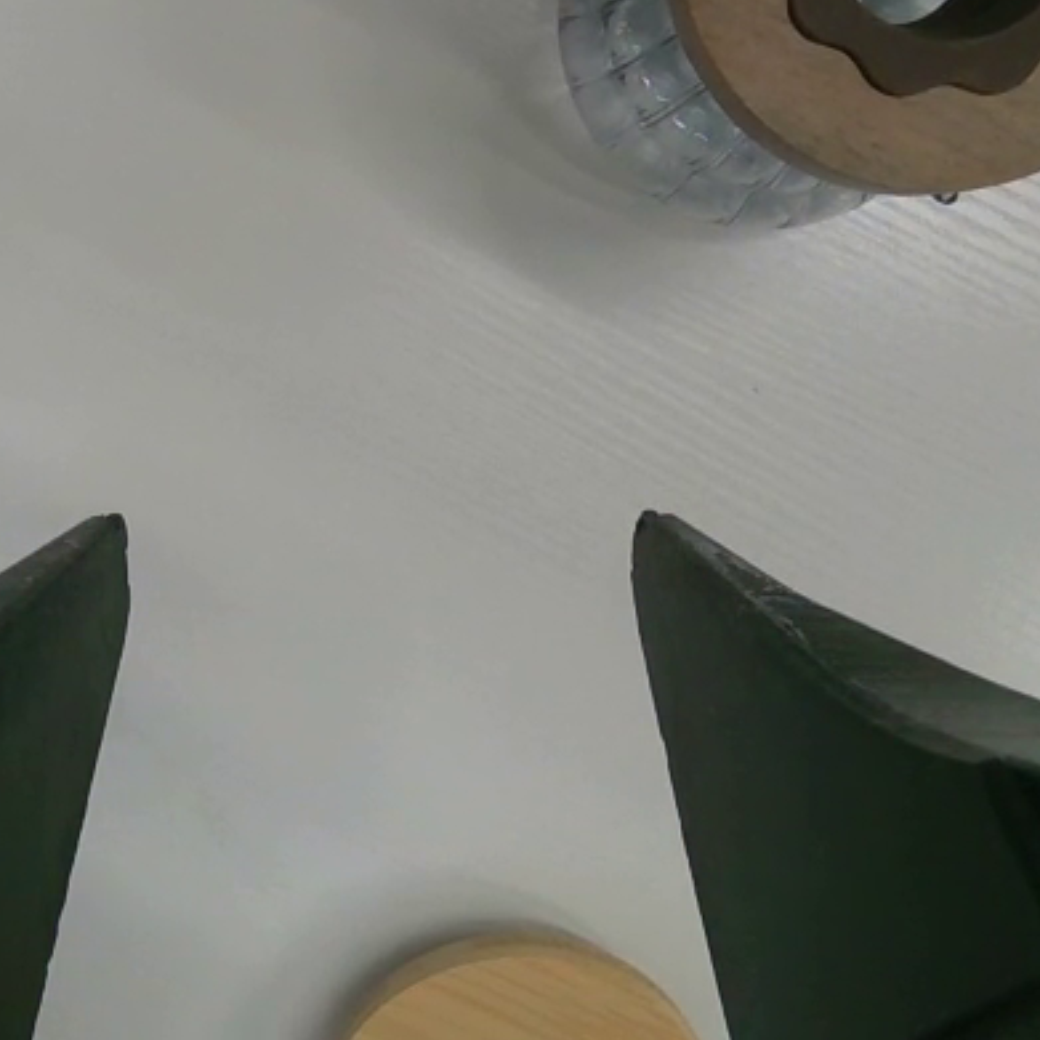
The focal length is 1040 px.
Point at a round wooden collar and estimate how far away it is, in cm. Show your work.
Location: (498, 988)
Edges: (381, 989), (658, 989)
Span in the image = 658 - 381 = 277 px
True span: about 8.0 cm
Depth = focal length * true span / span in the image = 1040 * 8.0 / 277 = 30.0 cm
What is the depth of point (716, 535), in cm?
30.5
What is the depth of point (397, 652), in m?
0.310
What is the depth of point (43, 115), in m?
0.294
